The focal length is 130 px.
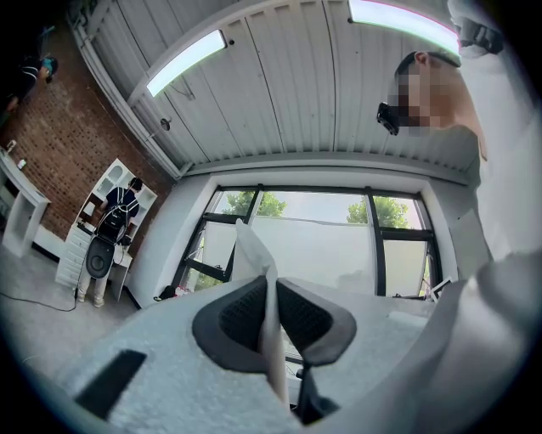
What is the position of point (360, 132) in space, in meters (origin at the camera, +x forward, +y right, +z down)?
(1.289, 1.173, -1.098)

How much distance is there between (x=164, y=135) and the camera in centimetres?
188.6

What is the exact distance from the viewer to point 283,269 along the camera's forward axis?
1460 millimetres

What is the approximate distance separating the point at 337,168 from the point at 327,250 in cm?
112.8

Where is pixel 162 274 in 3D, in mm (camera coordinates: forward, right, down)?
(1453, -1568, 846)

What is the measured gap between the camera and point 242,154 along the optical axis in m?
2.08

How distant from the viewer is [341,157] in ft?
5.09

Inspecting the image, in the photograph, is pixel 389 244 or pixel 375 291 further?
pixel 389 244

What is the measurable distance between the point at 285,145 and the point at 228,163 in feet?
3.46

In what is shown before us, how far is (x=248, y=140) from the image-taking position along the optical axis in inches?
71.72

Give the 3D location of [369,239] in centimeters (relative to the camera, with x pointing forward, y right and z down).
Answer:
(135.1, 122.4, 28.0)

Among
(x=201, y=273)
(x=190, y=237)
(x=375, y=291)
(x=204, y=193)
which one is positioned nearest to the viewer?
(x=375, y=291)

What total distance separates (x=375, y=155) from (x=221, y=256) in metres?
2.71

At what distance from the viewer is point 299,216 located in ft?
5.83

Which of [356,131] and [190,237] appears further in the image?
[190,237]

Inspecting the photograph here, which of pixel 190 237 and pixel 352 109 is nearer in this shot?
pixel 352 109

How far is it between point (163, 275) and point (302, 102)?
2955 mm

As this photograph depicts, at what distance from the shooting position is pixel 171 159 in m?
2.48

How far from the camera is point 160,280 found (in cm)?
140.2

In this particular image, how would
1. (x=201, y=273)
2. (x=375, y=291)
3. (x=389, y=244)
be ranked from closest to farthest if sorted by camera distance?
(x=375, y=291) → (x=389, y=244) → (x=201, y=273)

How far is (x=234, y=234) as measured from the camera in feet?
6.34

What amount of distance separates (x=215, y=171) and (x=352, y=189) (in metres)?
2.44

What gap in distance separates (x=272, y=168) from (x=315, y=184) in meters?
0.72
